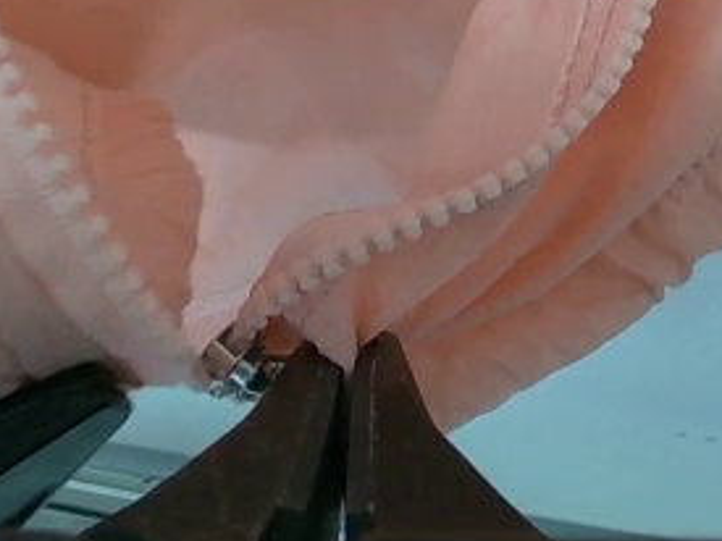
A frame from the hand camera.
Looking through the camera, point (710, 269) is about 250 mm away.
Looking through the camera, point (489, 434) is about 284 mm away.
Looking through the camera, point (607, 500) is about 283 mm away.
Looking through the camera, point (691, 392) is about 264 mm away.
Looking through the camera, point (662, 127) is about 152 mm away.
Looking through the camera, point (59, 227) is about 115 mm away.
